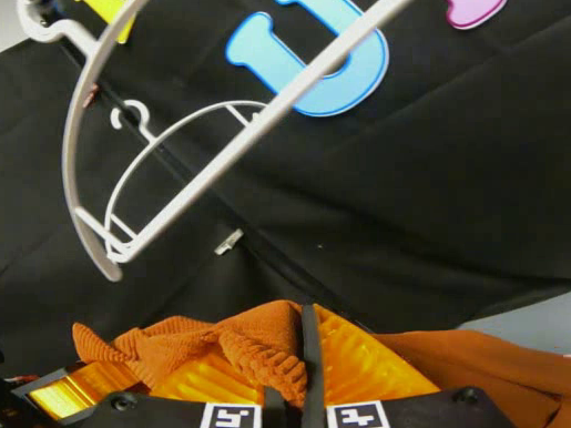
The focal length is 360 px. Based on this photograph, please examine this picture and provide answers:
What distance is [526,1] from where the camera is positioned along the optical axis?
351 mm

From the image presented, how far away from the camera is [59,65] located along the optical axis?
3.132ft

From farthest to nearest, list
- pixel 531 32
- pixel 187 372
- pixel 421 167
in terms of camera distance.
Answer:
pixel 421 167 → pixel 531 32 → pixel 187 372

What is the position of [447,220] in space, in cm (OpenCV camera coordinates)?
(36.7, 2.8, 75.5)

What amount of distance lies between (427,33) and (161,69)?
0.663 meters

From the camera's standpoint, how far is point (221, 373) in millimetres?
97

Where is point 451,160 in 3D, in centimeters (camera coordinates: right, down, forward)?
(32.8, -10.9, 63.8)

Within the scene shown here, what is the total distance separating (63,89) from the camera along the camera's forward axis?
975mm

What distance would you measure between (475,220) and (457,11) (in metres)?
0.499

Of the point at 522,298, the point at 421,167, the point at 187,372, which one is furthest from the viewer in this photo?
the point at 522,298

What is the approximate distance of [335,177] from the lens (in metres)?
0.822

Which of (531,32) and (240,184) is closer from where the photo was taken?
(531,32)

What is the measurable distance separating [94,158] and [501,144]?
117.4cm

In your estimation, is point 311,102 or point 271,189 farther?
point 271,189

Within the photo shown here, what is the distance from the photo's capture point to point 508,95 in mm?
486

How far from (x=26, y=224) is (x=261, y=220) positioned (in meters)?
0.738

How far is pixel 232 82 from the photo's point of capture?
74.6cm

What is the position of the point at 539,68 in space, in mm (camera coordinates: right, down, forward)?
(416, -245, 420)

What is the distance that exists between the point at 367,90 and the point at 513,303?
86.5cm

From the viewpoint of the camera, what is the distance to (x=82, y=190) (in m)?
1.153

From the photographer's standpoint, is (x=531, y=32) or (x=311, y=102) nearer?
(x=531, y=32)

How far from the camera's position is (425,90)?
1.837 ft

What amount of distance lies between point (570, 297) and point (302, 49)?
1055 mm
